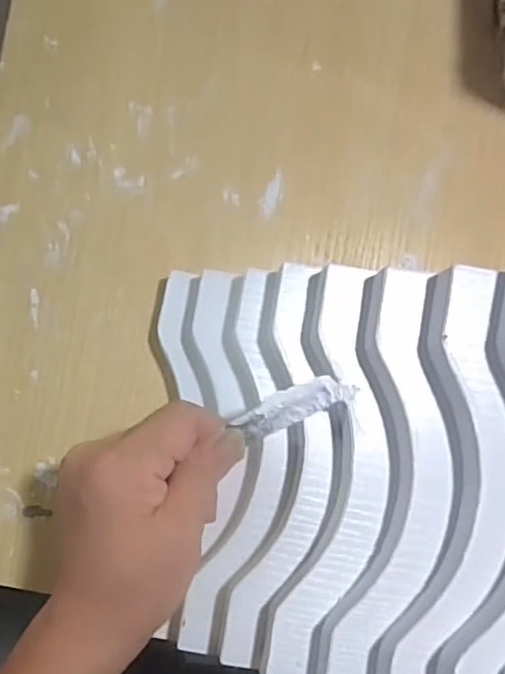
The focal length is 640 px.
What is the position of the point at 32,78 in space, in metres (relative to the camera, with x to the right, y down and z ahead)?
(-0.125, -0.143, 0.375)

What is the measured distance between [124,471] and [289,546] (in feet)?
0.31

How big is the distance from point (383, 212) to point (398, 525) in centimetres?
18.9

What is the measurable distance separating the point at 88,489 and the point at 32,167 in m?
0.20

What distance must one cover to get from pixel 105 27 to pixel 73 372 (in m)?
0.20

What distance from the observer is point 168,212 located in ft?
1.23

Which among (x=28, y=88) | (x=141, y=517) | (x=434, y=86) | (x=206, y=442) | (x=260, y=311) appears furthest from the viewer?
(x=434, y=86)

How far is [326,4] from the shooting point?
0.41 m

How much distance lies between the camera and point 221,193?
0.38 m

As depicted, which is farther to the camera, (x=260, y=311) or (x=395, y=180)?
(x=395, y=180)

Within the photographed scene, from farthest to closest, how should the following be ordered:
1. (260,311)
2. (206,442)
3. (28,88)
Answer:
(28,88) > (260,311) > (206,442)

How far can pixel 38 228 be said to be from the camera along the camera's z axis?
363 millimetres

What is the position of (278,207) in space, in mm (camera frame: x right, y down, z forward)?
(13, -71, 385)

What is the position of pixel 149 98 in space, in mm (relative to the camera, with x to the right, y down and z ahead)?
(-60, -133, 385)

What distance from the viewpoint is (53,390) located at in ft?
1.15

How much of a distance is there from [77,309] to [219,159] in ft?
0.39

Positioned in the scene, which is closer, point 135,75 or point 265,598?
point 265,598

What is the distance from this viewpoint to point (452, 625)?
0.848 feet

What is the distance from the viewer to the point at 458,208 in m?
0.41

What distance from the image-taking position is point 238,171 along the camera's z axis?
0.39 metres

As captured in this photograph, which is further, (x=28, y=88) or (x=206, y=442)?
(x=28, y=88)

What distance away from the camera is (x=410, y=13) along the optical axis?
41.8cm

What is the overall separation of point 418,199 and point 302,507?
19.9 cm
